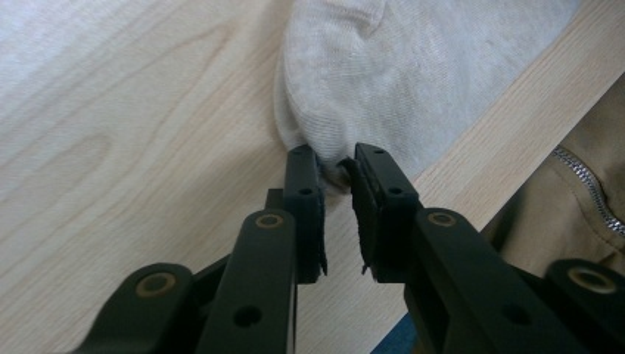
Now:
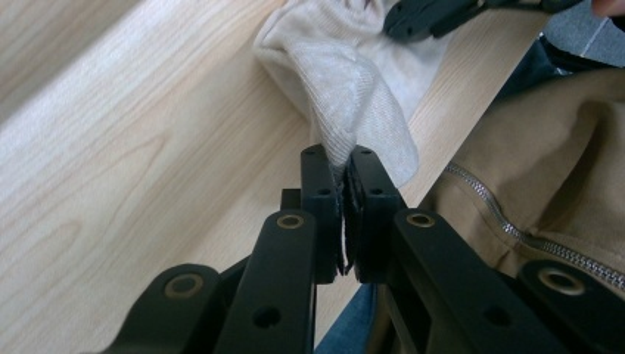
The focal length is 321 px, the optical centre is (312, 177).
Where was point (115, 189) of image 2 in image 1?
[156, 93]
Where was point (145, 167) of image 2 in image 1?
[198, 69]
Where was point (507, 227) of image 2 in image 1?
[612, 223]
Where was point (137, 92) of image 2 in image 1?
out of view
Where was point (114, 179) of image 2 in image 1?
[155, 78]
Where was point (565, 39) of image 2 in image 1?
out of view
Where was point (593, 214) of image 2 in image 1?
out of view
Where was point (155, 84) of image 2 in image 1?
out of view
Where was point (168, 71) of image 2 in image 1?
out of view
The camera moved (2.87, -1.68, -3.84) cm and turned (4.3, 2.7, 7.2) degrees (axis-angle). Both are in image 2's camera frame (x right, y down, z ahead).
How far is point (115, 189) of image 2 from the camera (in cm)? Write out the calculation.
Match in image 1: (156, 93)
Lens distortion: small
Corrected for the turn = (156, 93) rotated by (-4.3, -2.7, -7.2) degrees = (131, 138)
Shift in y = 138 - 189 = -51 px
Pixels from centre = 138 - 177 = -39 px
Depth = (focal length * move down - pixels from centre * move ahead) / shift = (321 * (-1.68) - (-39) * (-3.84)) / (-51) = (-539.28 - 149.76) / (-51) = -689.04 / (-51) = 13.5 cm
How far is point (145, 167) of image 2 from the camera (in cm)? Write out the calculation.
Match in image 1: (198, 69)
Lens distortion: small
Corrected for the turn = (198, 69) rotated by (-4.3, -2.7, -7.2) degrees = (172, 109)
Shift in y = 109 - 167 = -58 px
Pixels from centre = 109 - 177 = -68 px
Depth = (focal length * move down - pixels from centre * move ahead) / shift = (321 * (-1.68) - (-68) * (-3.84)) / (-58) = (-539.28 - 261.12) / (-58) = -800.4 / (-58) = 13.8 cm
